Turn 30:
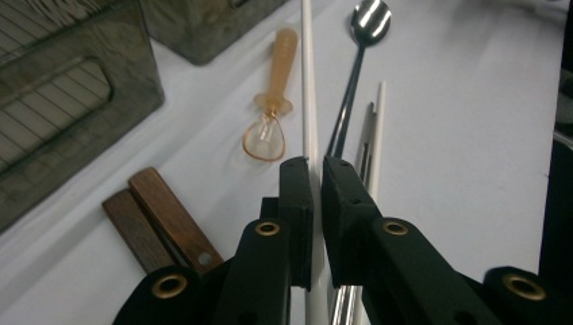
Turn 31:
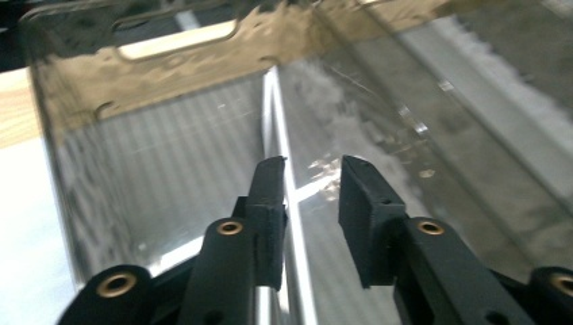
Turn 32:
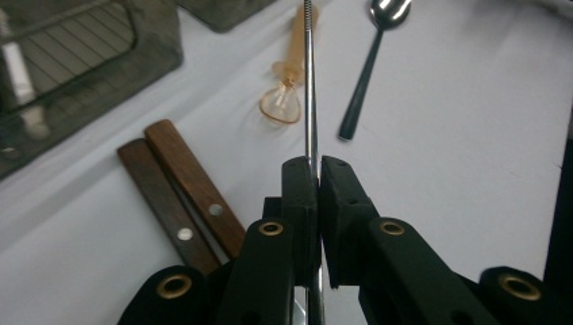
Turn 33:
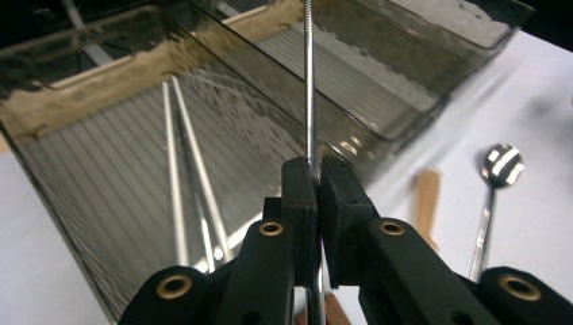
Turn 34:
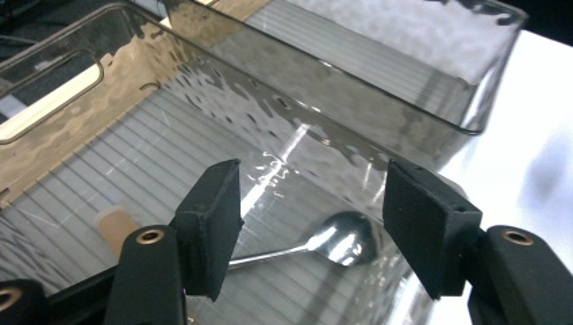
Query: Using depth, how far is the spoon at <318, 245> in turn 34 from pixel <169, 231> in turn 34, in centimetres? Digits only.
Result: 14.7
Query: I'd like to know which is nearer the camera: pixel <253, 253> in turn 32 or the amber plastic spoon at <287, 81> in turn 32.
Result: pixel <253, 253> in turn 32
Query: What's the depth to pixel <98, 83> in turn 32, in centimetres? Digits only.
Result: 15.5
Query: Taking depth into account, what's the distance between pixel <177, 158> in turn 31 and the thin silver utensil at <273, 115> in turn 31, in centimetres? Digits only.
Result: 7.8
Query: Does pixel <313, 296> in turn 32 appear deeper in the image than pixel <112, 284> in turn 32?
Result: no
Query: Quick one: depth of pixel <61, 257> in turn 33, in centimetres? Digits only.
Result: 21.2
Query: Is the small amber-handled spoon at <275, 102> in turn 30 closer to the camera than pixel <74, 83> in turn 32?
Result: no
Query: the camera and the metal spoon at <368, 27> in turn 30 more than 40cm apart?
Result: no
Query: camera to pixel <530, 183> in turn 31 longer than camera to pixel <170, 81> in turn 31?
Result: no
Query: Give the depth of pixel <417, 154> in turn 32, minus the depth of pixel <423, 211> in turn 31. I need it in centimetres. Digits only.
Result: 3.6
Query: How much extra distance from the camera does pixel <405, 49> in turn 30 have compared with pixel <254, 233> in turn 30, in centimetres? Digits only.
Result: 20.8
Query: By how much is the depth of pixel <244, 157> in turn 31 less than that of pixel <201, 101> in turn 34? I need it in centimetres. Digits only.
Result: 3.2
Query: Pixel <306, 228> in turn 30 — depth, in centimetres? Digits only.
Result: 7.3
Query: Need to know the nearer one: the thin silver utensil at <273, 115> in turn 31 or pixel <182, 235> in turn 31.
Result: pixel <182, 235> in turn 31
